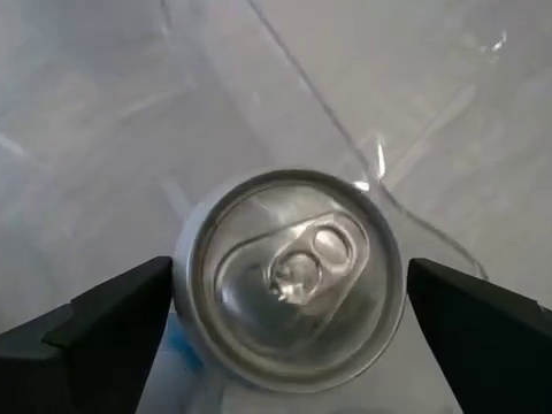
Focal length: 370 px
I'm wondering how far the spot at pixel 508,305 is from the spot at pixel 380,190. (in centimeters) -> About 15.9 cm.
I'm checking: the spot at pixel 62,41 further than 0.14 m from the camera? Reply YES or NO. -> YES.
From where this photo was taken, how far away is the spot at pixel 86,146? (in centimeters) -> About 22.5 cm.
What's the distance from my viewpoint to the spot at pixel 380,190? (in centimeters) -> About 23.2 cm.
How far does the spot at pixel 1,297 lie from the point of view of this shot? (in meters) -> About 0.205 m.
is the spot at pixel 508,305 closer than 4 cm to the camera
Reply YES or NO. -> NO.
